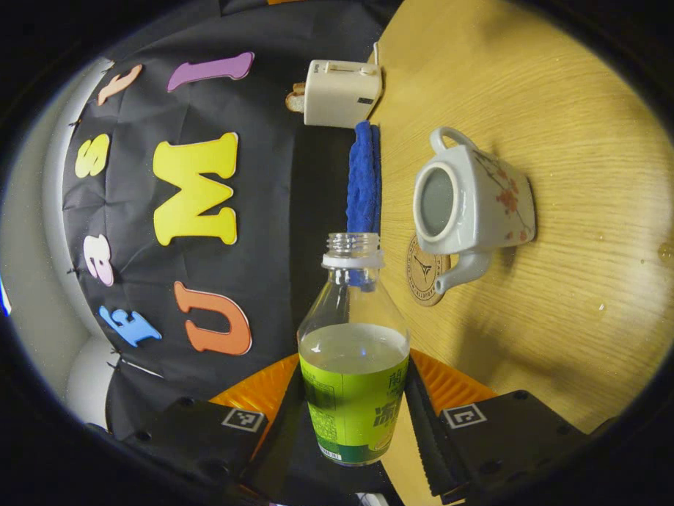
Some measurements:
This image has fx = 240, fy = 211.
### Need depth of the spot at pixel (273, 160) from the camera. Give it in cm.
About 57.6 cm.

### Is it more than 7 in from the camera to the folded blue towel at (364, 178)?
Yep

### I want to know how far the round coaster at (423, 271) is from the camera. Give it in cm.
Maybe 25.7 cm.

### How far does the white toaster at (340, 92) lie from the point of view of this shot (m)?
0.347 m.

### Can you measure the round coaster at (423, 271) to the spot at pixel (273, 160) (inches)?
They're about 20.5 in apart.

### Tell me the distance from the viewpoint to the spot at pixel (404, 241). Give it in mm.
Roughly 310 mm.

